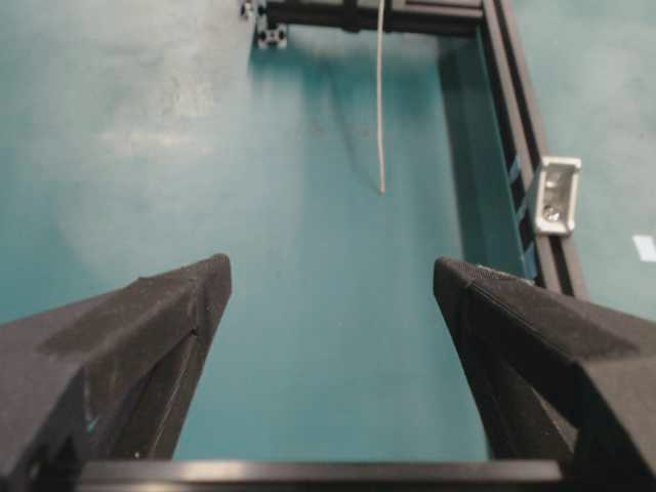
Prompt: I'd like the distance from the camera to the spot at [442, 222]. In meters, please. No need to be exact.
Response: It's about 0.37m away.

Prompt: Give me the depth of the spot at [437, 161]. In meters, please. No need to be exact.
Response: 0.40m or so.

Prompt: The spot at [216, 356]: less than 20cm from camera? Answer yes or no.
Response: No.

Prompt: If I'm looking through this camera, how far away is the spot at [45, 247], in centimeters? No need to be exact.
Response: About 35cm from the camera.

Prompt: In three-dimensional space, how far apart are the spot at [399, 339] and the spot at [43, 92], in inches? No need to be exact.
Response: Approximately 11in.

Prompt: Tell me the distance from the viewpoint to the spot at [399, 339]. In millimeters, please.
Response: Its depth is about 323mm.

